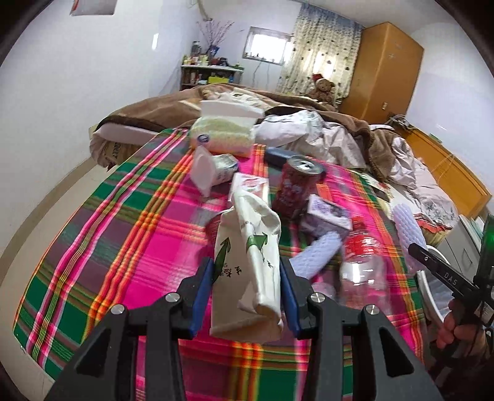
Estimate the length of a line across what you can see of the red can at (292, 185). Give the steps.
Physical size ≈ 4.2 cm
Edges: (281, 180), (309, 194)
Size in the image = √((309 - 281)² + (194 - 180)²) = 31 px
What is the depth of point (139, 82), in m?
1.182
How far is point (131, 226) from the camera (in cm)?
20.9
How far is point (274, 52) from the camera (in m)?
1.829
